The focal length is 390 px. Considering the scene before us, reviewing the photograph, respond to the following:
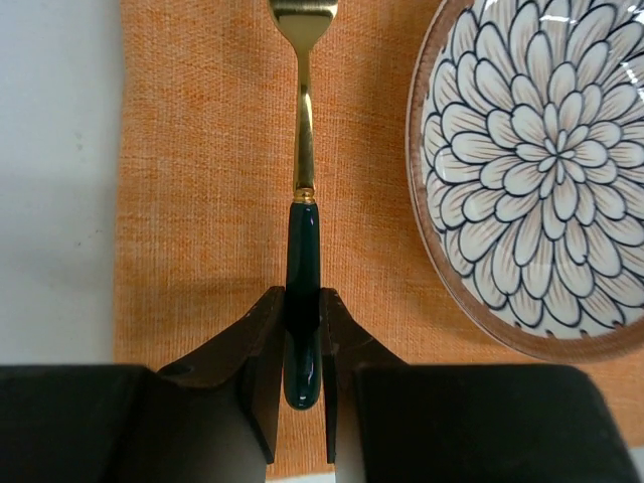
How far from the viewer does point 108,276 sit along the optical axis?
173mm

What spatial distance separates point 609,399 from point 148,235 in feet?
0.87

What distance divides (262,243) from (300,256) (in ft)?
0.12

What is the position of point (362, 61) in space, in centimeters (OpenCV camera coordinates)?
(1.8, -8.5, 18.0)

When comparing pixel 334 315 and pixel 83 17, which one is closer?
pixel 334 315

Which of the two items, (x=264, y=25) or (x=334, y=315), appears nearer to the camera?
(x=334, y=315)

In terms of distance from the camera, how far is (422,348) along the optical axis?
0.20 metres

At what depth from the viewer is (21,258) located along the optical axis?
0.537 feet

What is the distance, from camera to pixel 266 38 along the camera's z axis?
16.3 cm

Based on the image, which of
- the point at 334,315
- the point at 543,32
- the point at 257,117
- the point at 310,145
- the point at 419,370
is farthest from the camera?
the point at 543,32

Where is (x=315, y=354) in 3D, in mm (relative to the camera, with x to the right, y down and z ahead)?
(-3, 41, 151)

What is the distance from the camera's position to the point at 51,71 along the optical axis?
0.16 m

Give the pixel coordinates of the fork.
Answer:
(303,131)

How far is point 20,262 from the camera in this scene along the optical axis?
164 mm

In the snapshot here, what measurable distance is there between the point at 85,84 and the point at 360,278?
147 mm

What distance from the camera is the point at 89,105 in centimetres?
16.3

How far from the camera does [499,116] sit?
19.4 centimetres

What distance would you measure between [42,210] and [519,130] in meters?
0.22
